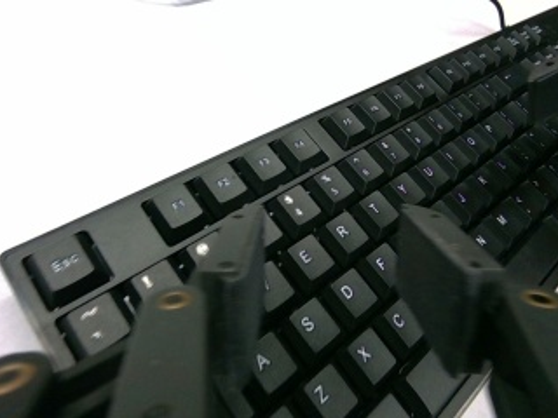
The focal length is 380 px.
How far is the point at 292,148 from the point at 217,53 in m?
0.090

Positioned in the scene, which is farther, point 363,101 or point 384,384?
point 363,101

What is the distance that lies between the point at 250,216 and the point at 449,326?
52mm

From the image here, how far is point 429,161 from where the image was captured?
6.74 inches

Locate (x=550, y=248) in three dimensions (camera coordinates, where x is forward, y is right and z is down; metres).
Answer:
(0.164, 0.124, 0.018)

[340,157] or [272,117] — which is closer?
[340,157]

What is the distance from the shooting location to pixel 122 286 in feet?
0.396

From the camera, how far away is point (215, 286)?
0.073 m

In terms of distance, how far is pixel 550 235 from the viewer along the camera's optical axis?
0.167 meters

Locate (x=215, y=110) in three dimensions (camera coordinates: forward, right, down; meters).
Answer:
(0.188, -0.031, -0.048)

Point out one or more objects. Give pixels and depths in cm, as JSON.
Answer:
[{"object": "letter keys", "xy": [342, 230], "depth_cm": 14.3}]

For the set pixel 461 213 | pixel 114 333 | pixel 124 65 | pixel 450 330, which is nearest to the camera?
pixel 450 330

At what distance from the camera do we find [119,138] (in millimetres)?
168

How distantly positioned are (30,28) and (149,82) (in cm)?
6.2

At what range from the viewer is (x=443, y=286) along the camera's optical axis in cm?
7.4

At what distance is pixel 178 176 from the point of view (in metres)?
0.142

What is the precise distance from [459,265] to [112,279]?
3.95 inches

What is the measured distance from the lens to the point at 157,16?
0.702 ft
